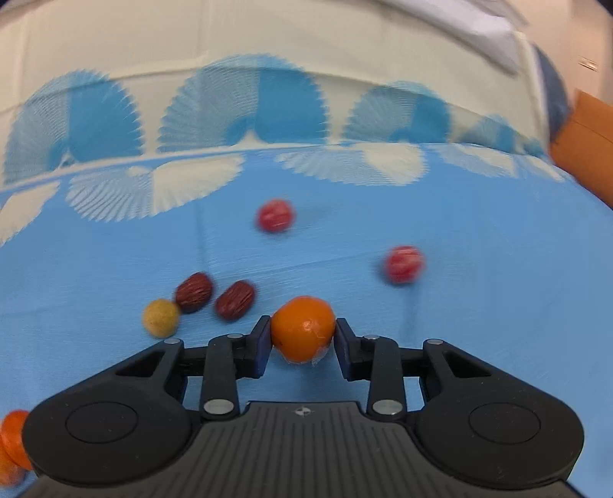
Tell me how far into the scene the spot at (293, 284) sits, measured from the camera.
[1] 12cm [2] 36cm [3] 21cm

3

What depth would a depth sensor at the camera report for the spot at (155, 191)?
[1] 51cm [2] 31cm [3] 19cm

2

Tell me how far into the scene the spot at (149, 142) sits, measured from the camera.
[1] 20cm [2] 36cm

2

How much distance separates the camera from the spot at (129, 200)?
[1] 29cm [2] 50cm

1

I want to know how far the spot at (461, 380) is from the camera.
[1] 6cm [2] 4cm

1

